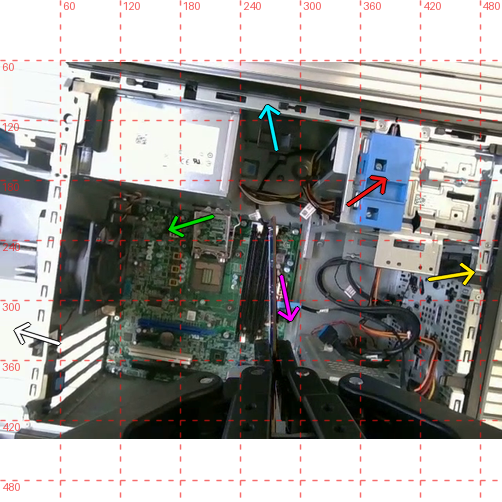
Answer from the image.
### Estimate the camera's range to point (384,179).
Roughly 27.2 centimeters from the viewpoint.

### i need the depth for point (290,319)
44.5 centimeters.

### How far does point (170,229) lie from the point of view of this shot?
Roughly 42.7 centimeters from the viewpoint.

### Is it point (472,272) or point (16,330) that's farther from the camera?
Point (16,330) is deeper.

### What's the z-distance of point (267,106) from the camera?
Depth: 27.2 centimeters.

